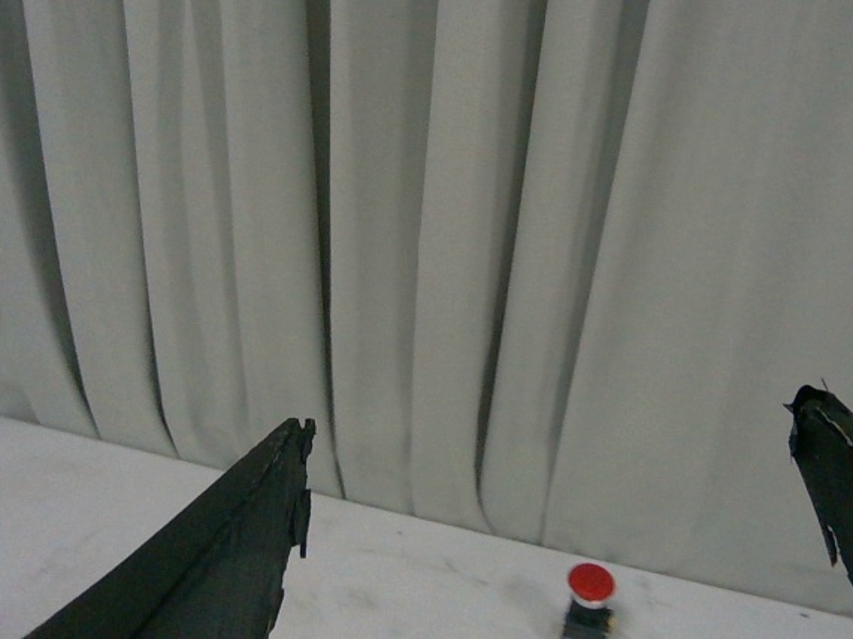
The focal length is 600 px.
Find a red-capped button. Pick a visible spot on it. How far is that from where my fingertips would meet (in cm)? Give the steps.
Where the fingertips would meet: at (525, 421), depth: about 10.0 cm
Red-capped button: at (589, 580), depth: about 48.2 cm
Ahead = object depth - fingertip depth = 48.2 - 10.0 = 38.2 cm
Right of the fingertips: about 8.2 cm
Down from the fingertips: about 21.6 cm
Straight-line distance = sqrt(ahead^2 + right^2 + down^2) = sqrt(38.2^2 + 8.2^2 + 21.6^2) = 44.6 cm
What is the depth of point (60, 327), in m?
0.719
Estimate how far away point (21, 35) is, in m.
0.606
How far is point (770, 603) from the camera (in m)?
0.566
